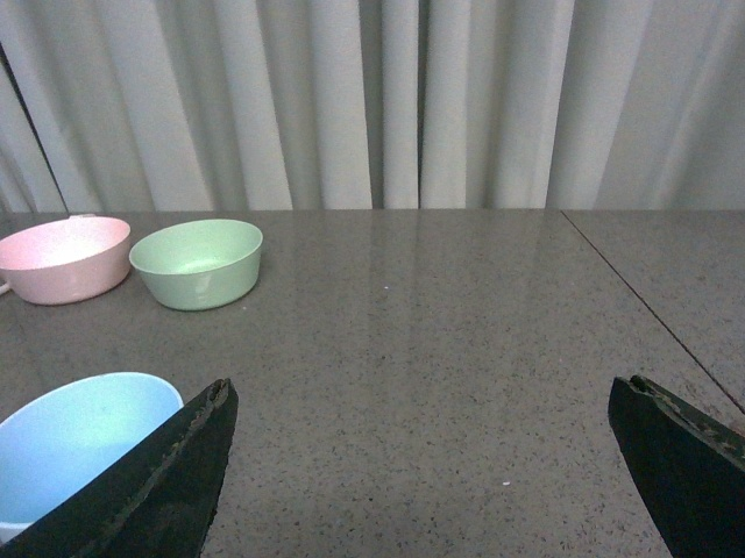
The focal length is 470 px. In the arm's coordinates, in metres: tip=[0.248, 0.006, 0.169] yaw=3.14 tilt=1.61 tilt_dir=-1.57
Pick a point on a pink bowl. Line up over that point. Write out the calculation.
Pink bowl: at (63, 270)
Where the gripper would land: below the picture
Gap right in the picture ≈ -0.278 m
Gap up in the picture ≈ 0.276 m
Picture right, in the arm's axes = (cos(yaw), sin(yaw)) = (cos(3.14), sin(3.14)) = (-1.000, 0.002)
Picture up, in the arm's axes = (-sin(yaw), cos(yaw)) = (-0.002, -1.000)
Move = gap right × picture right + gap up × picture up = -0.278 × (-1.000, 0.002) + 0.276 × (-0.002, -1.000) = (0.277, -0.277) m
Target = tip + move = (0.248, 0.006) + (0.277, -0.277) = (0.525, -0.271) m
Distance to move = √(0.277² + (-0.277)²) = 0.392 m
Lined up to begin with (within 0.02 m)? 0.392 ≥ 0.02, so no
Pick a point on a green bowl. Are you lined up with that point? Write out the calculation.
Green bowl: at (198, 276)
Where the gripper would land: below the picture
Gap right in the picture ≈ -0.154 m
Gap up in the picture ≈ 0.259 m
Picture right, in the arm's axes = (cos(yaw), sin(yaw)) = (cos(3.14), sin(3.14)) = (-1.000, 0.002)
Picture up, in the arm's axes = (-sin(yaw), cos(yaw)) = (-0.002, -1.000)
Move = gap right × picture right + gap up × picture up = -0.154 × (-1.000, 0.002) + 0.259 × (-0.002, -1.000) = (0.153, -0.259) m
Target = tip + move = (0.248, 0.006) + (0.153, -0.259) = (0.401, -0.253) m
Distance to move = √(0.153² + (-0.259)²) = 0.301 m
Lined up (within 0.02 m)? 0.301 ≥ 0.02, so no
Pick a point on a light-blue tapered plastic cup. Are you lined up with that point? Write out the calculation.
Light-blue tapered plastic cup: at (61, 441)
Where the gripper would land: below the picture
Gap right in the picture ≈ -0.156 m
Gap up in the picture ≈ 0.077 m
Picture right, in the arm's axes = (cos(yaw), sin(yaw)) = (cos(3.14), sin(3.14)) = (-1.000, 0.002)
Picture up, in the arm's axes = (-sin(yaw), cos(yaw)) = (-0.002, -1.000)
Move = gap right × picture right + gap up × picture up = -0.156 × (-1.000, 0.002) + 0.077 × (-0.002, -1.000) = (0.156, -0.077) m
Target = tip + move = (0.248, 0.006) + (0.156, -0.077) = (0.404, -0.071) m
Distance to move = √(0.156² + (-0.077)²) = 0.174 m
Lined up (within 0.02 m)? 0.174 ≥ 0.02, so no
